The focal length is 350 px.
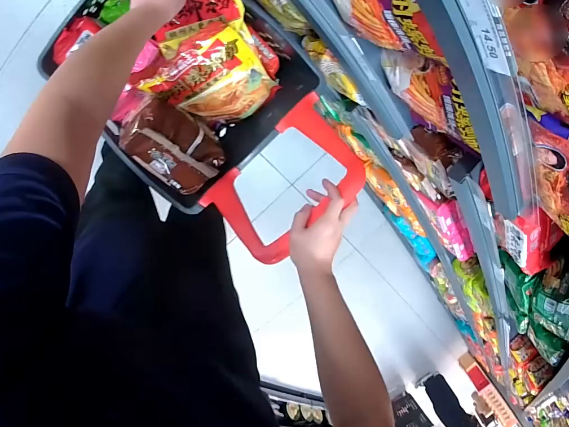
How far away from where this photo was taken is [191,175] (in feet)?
2.105

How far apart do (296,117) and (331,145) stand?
114mm

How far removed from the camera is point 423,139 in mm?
618

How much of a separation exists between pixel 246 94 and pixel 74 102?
1.454ft

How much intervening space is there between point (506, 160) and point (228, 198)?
18.52 inches

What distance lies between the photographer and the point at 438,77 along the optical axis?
1.477ft

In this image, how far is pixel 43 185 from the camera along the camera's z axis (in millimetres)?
172

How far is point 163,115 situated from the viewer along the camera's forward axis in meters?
0.567

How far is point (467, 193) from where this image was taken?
0.559 m

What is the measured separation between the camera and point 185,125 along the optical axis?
0.603 metres

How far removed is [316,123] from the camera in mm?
588

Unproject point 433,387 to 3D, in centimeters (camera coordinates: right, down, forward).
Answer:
(194.3, 218.7, 371.2)

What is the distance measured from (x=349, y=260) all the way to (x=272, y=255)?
153.8cm

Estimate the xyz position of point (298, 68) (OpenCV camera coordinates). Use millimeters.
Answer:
(33, -290, 653)

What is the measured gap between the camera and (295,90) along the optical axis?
2.203ft

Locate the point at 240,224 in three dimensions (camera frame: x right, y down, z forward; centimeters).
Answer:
(-7.4, 1.9, 58.0)
